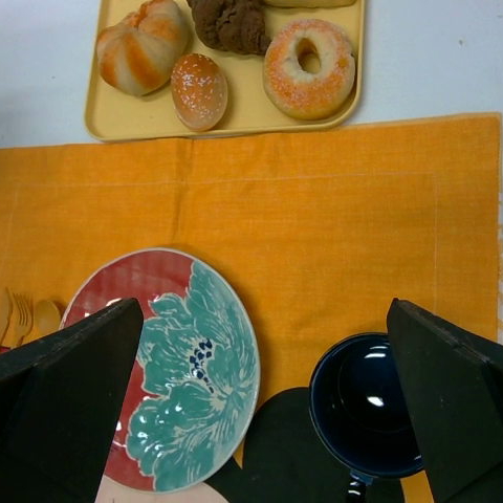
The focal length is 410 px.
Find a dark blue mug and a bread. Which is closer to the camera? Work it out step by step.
Dark blue mug: pixel (362, 421), depth ≈ 32.7 cm
Bread: pixel (140, 49), depth ≈ 40.6 cm
Depths: 32.7 < 40.6
Closer to the camera: dark blue mug
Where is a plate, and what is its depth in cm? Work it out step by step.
Position in the image: (192, 395)
Endpoints: (136, 251), (201, 480)
Size in pixels = sqrt((201 - 136)^2 + (480 - 251)^2) = 238 px
Real size ≈ 21.0 cm
Distance = focal length * real size / size in pixels = 410 * 21.0 / 238 = 36.2 cm
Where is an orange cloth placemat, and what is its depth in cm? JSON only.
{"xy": [324, 225], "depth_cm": 36.7}
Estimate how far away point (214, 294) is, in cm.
37.1
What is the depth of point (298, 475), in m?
0.341
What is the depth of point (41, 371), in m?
0.084
